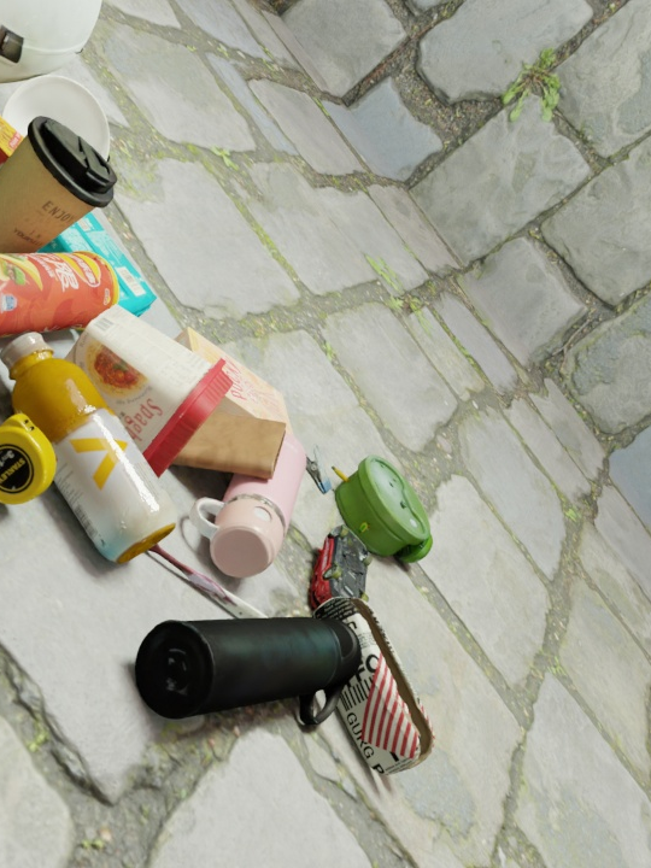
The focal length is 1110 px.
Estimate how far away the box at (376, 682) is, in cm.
99.7
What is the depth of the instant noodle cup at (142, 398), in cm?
93.9
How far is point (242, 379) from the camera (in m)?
1.181
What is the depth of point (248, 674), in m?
0.831
